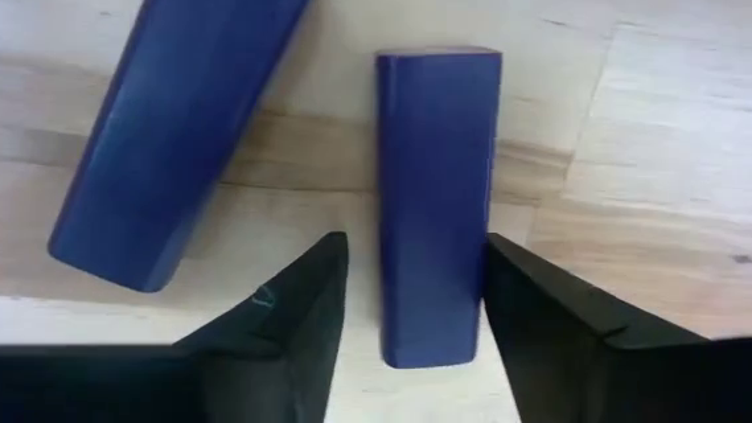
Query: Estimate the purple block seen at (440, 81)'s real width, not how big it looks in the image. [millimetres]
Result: 23 mm
